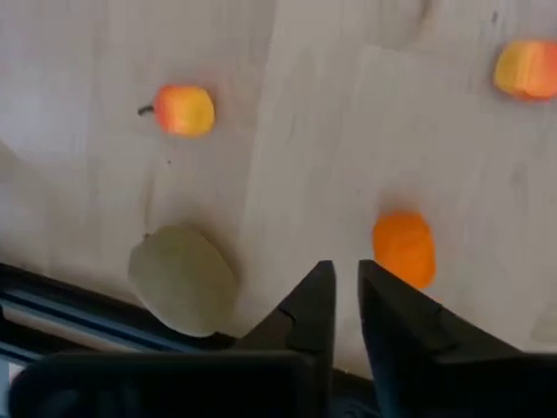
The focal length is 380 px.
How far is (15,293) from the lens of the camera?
287 mm

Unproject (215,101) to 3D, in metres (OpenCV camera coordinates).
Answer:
(-0.035, -0.061, 0.216)

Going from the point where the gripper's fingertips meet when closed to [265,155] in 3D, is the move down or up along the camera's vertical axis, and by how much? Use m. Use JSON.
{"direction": "up", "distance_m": 0.050}

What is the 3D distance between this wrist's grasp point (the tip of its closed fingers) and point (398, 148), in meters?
0.114

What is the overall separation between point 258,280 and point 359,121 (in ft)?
0.393

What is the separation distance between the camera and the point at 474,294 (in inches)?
8.40

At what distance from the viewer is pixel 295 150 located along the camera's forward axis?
0.213 meters

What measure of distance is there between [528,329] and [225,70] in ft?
0.761

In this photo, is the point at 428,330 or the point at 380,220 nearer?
the point at 428,330

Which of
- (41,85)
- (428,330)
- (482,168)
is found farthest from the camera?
(41,85)

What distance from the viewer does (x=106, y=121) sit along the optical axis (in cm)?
23.8

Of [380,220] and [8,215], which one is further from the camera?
[8,215]

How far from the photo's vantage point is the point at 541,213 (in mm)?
189

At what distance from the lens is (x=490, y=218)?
0.197 m

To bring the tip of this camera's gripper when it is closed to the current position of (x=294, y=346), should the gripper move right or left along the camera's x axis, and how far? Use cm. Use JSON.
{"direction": "left", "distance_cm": 1.7}

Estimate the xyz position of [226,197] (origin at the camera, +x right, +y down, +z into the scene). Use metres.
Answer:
(-0.031, -0.007, 0.234)

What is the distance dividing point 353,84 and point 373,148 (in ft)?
0.116

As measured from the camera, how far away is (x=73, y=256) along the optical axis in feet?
0.921

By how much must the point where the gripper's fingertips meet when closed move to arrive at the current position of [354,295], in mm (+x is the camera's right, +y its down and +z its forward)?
(29, 36, 126)

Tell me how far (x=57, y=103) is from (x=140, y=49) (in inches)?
2.74

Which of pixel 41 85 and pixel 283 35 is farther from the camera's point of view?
pixel 41 85

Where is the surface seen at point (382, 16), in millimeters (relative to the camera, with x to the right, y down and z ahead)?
(51, -94, 180)

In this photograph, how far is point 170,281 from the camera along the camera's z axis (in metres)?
0.217

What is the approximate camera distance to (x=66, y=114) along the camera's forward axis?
0.244 metres

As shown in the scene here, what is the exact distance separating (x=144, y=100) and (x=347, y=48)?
12.1 cm

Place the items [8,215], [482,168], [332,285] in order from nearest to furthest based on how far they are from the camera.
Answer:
[332,285], [482,168], [8,215]

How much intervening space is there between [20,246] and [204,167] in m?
0.167
